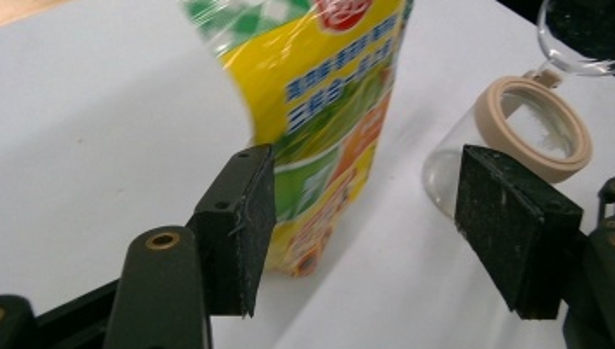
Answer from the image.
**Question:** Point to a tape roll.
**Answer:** no tape roll visible

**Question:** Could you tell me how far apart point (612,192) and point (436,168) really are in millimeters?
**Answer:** 120

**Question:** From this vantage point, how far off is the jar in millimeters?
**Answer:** 276

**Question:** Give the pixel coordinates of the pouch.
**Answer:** (330,90)

